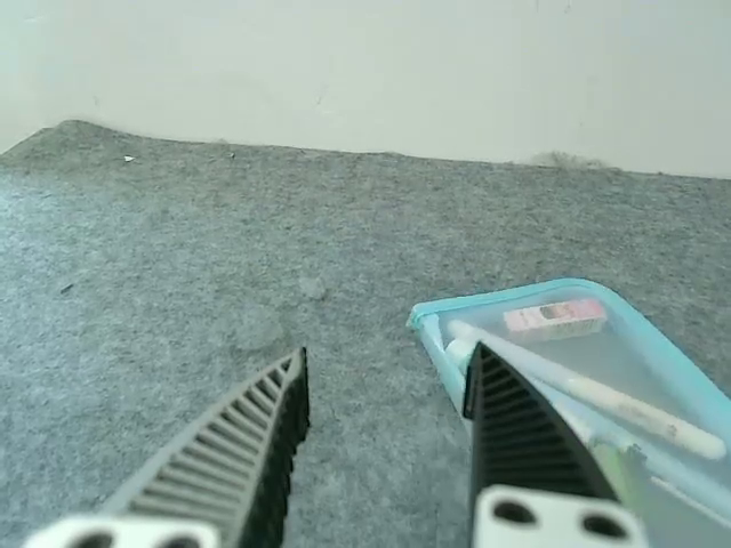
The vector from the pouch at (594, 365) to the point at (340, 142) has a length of 265 mm.
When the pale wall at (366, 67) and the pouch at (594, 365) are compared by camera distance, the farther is the pale wall.
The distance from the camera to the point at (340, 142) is 425 mm.
